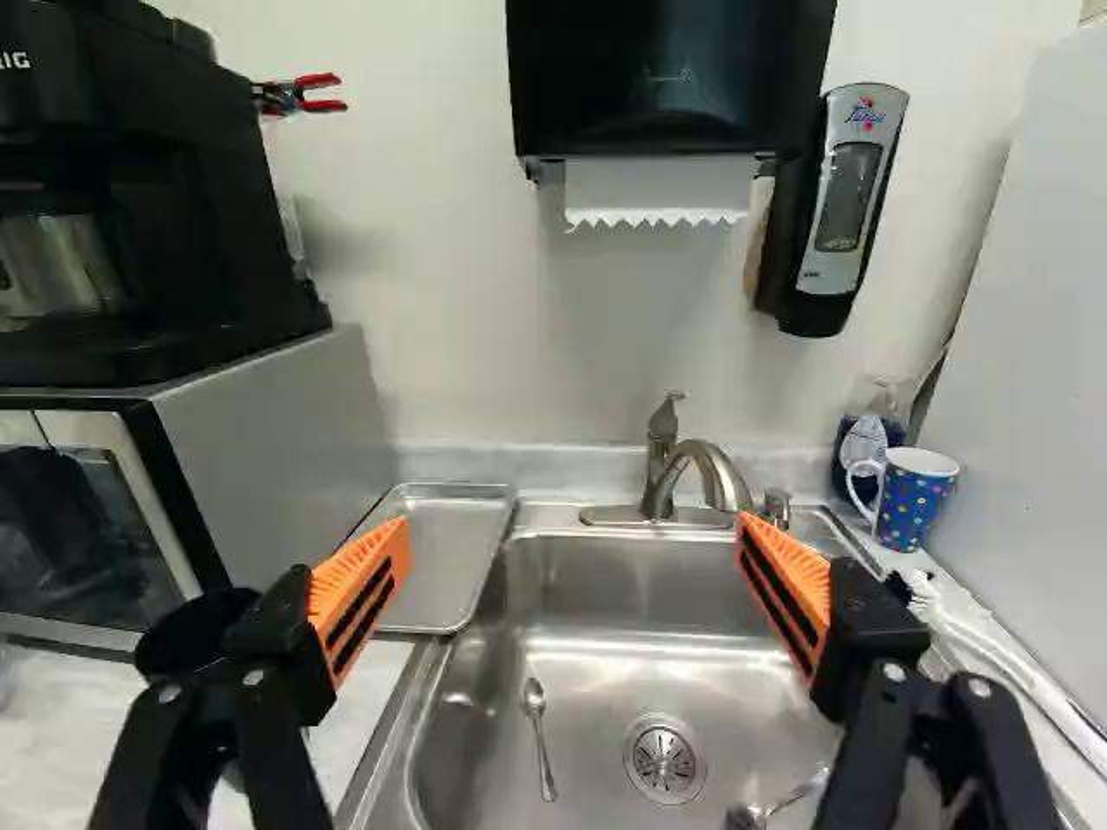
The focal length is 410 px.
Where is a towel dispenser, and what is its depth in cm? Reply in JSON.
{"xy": [613, 76], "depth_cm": 37.5}
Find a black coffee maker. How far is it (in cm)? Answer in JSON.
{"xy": [147, 272], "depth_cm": 42.5}
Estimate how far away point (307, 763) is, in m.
0.086
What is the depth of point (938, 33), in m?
0.497
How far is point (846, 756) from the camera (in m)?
0.086
